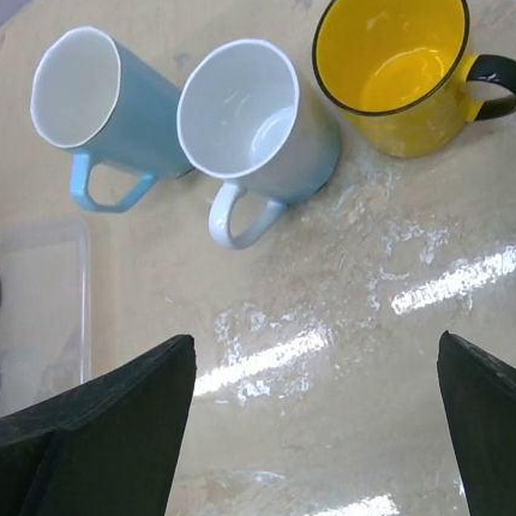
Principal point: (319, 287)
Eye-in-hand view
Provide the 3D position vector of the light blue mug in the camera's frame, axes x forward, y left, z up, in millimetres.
(301, 135, 99)
